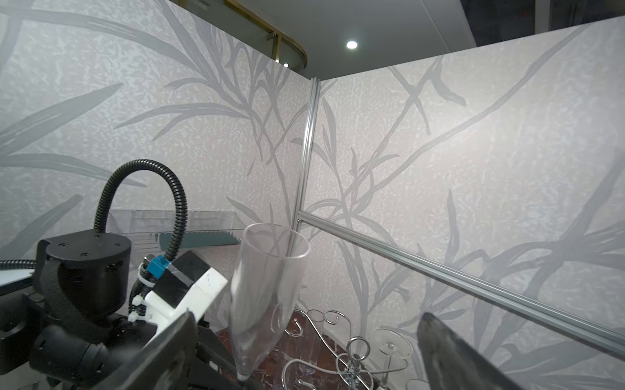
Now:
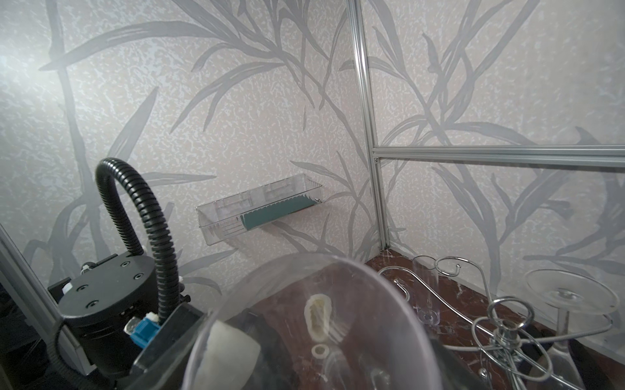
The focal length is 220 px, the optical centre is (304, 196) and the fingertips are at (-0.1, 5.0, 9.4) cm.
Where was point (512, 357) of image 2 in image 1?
[354, 380]
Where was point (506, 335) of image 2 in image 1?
[353, 364]
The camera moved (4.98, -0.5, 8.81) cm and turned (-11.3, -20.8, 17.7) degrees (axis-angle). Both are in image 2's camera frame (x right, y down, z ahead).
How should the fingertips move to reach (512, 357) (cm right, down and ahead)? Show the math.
In image 1: (354, 380)
Lens distortion: small, but non-square pixels can throw off triangulation
Depth by eye ~ 21.0 cm
Right of the camera ~ 20.0 cm
Down from the camera ~ 14.4 cm
Offset = (right, down, depth) - fingertips = (20.0, 14.4, 21.0) - (-0.1, 5.0, 9.4) = (20.1, 9.4, 11.6) cm
Would the fingertips close on that exact spot? no
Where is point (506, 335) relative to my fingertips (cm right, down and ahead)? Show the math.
In image 1: (353, 364)
Lens distortion: small, but non-square pixels can throw off triangulation
Depth by eye ~ 20.3 cm
Right of the camera ~ 18.8 cm
Down from the camera ~ 12.1 cm
Offset = (right, down, depth) - fingertips = (18.8, 12.1, 20.3) - (-0.1, 5.0, 9.4) = (18.9, 7.1, 10.9) cm
Would the fingertips close on that exact spot? no
